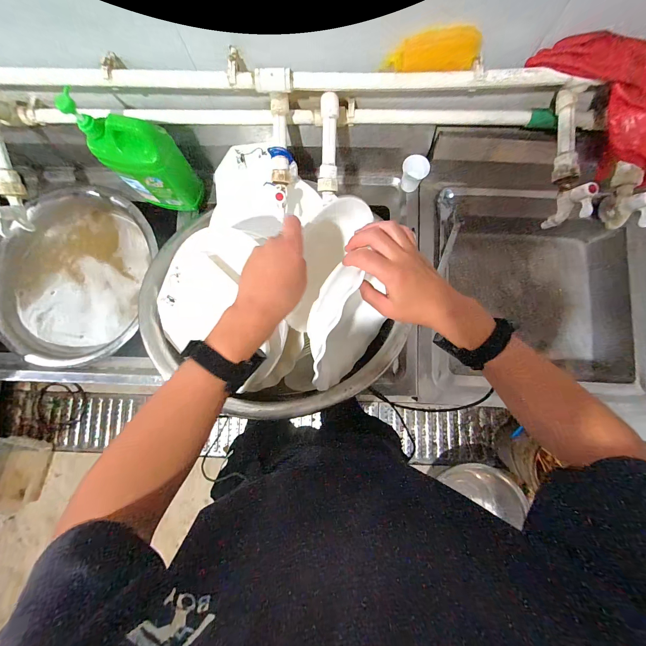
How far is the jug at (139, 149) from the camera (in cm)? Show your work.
Edge pixels: (63, 89), (203, 204)
True span ≈ 38.6 cm
Span in the image = √((203 − 63)² + (204 − 89)²) = 181 px
Focal length ≈ 290 px
Distance = focal length × true span / span in the image = 290 × 38.6 / 181 = 61.8 cm
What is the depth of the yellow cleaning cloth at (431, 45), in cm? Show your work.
Edge pixels: (386, 55), (480, 53)
True span ≈ 15.8 cm
Span in the image = √((480 − 386)² + (55 − 53)²) = 94 px
Distance = focal length × true span / span in the image = 290 × 15.8 / 94 = 48.7 cm
